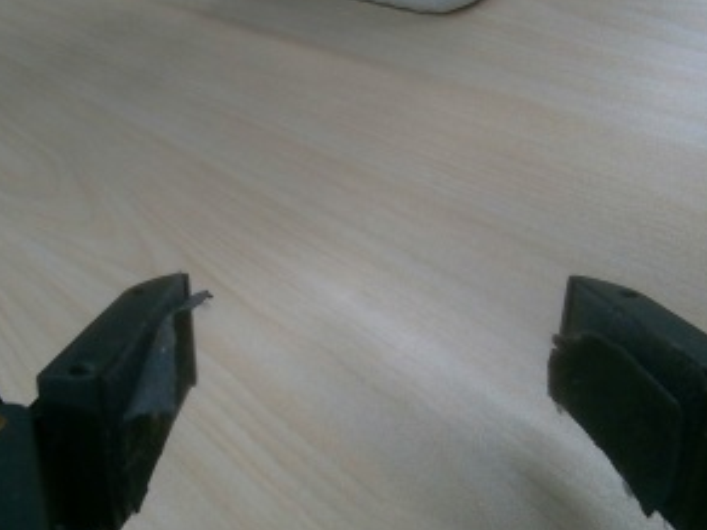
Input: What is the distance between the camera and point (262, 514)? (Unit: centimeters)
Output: The camera is 13.0 centimeters from point (262, 514).
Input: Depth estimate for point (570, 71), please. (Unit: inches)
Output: Point (570, 71) sits about 7.6 inches away.
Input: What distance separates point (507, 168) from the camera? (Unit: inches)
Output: Close to 6.9 inches.
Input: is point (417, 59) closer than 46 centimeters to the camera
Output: yes
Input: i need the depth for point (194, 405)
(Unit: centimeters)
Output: That's 15.0 centimeters.
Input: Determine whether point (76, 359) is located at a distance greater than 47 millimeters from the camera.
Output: yes
